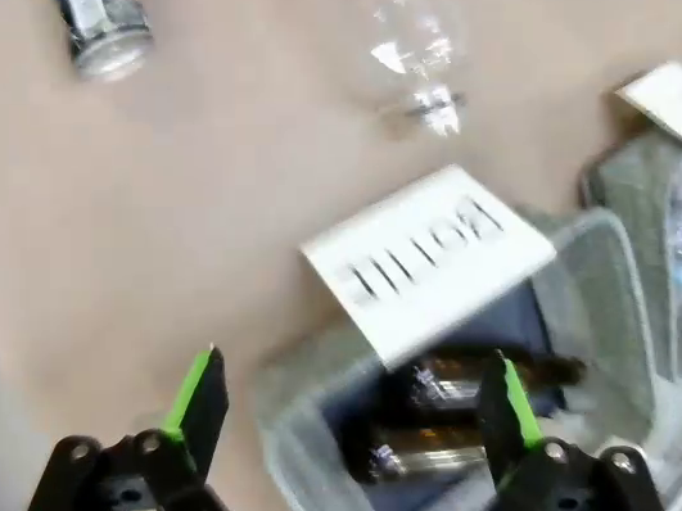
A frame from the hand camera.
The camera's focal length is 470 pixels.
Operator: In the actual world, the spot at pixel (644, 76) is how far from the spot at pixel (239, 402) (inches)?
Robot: approximately 21.2 inches
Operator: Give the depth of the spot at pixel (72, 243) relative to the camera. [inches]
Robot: approximately 10.2 inches
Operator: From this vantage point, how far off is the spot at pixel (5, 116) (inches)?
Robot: approximately 9.1 inches
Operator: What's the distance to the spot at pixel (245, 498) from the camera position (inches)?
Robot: approximately 12.5 inches
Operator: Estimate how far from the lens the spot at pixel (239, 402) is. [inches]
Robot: approximately 12.1 inches
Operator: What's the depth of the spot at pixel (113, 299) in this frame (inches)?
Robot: approximately 10.7 inches
